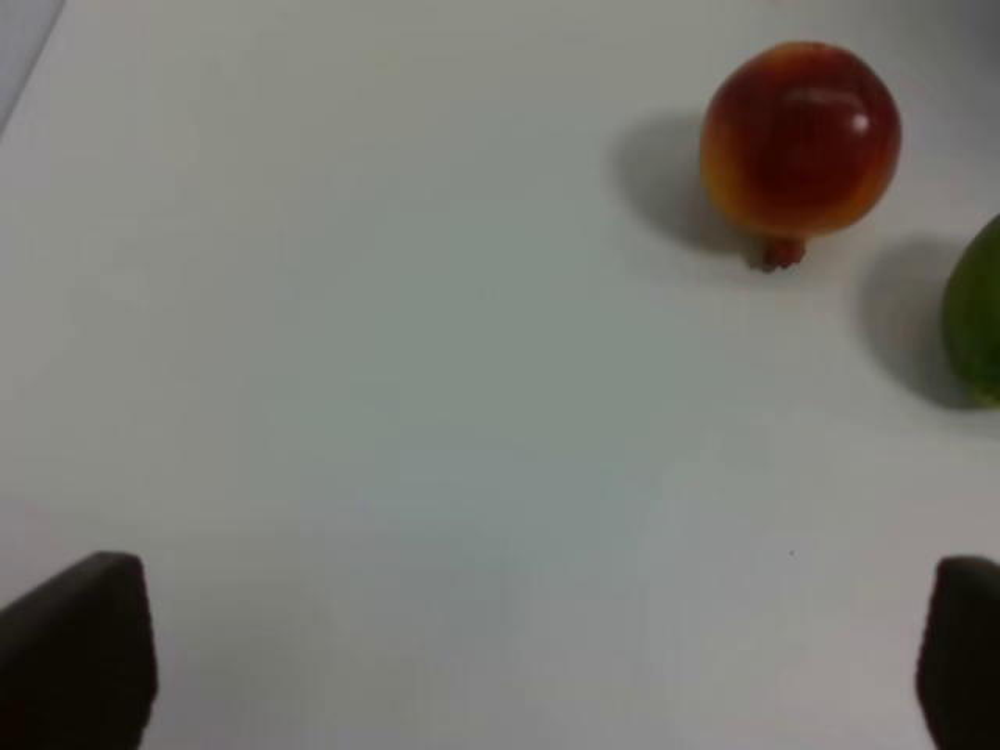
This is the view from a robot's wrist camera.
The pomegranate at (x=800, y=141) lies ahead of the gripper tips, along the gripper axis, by 27.5cm.
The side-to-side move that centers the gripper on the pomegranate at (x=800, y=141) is 11.2cm to the right.
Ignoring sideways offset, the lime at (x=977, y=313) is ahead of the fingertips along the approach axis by 23.6cm.
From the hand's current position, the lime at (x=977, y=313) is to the right.
